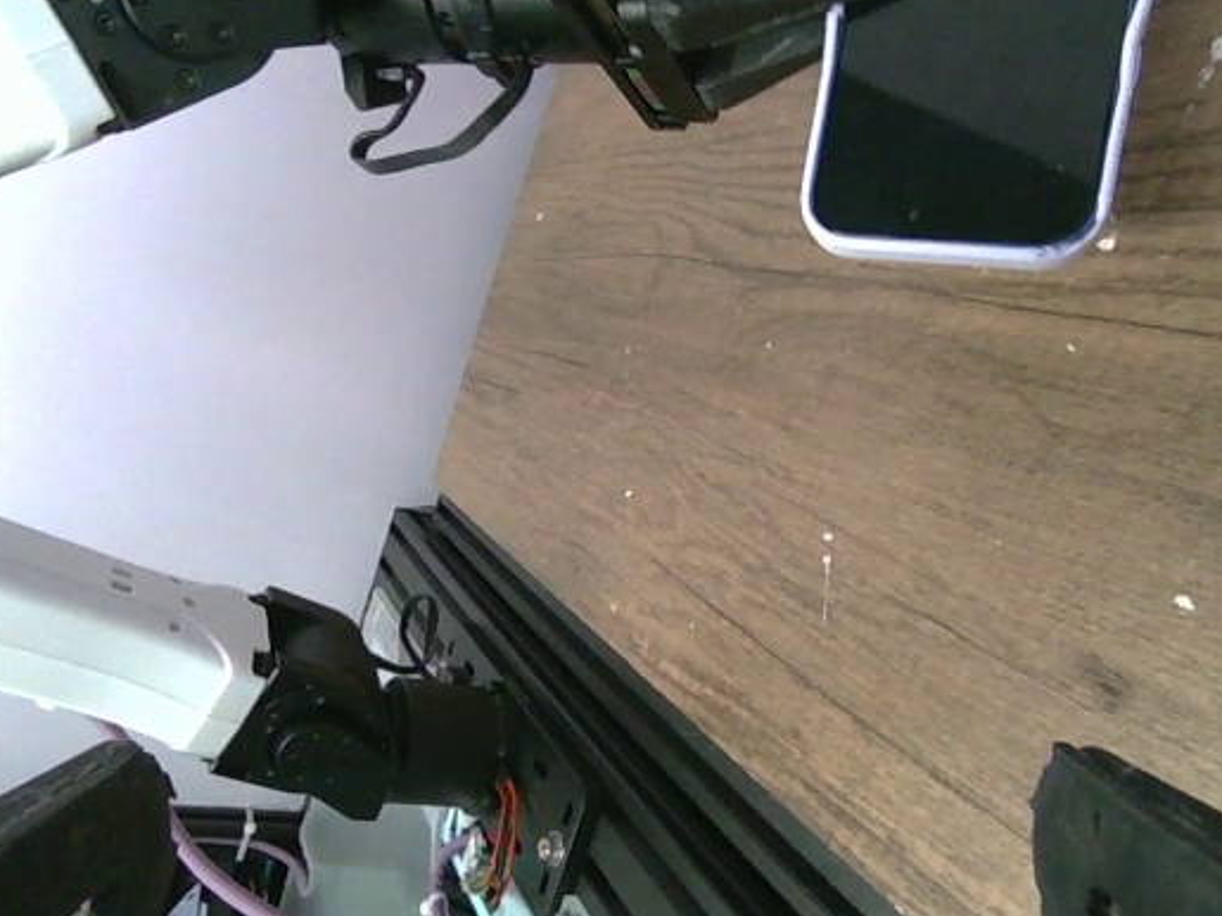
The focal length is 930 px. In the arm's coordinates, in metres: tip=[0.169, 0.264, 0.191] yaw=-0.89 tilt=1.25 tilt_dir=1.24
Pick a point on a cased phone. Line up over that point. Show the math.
Cased phone: pixel (983, 100)
Going straight down, the gripper lands: right of the picture
Gap right in the picture ≈ 0.000 m
Gap up in the picture ≈ 0.175 m
Picture right, in the arm's axes = (cos(yaw), sin(yaw)) = (cos(-0.89), sin(-0.89)) = (0.629, -0.777)
Picture up, in the arm's axes = (-sin(yaw), cos(yaw)) = (0.777, 0.629)
Move = gap right * picture right + gap up * picture up = 0.000 * (0.629, -0.777) + 0.175 * (0.777, 0.629) = (0.136, 0.110) m
Target = tip + move = (0.169, 0.264) + (0.136, 0.110) = (0.305, 0.374) m
Length of the move = sqrt(0.136^2 + 0.110^2) = 0.175 m
Lined up to begin with (within 0.02 m)? 0.175 >= 0.02, so no
